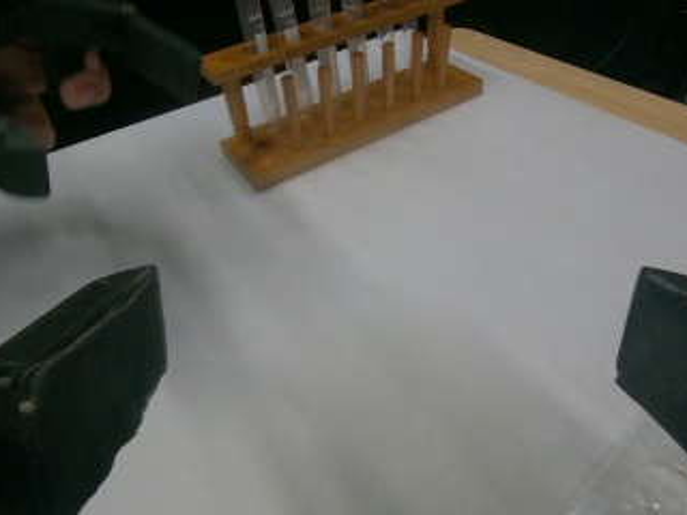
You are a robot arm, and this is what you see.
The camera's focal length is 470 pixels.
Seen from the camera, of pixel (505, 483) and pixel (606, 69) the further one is pixel (606, 69).
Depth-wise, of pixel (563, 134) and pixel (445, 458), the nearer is pixel (445, 458).
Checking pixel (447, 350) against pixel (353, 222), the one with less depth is pixel (447, 350).
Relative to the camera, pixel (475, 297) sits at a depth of 274 mm.
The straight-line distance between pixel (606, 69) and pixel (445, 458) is 1508 mm.
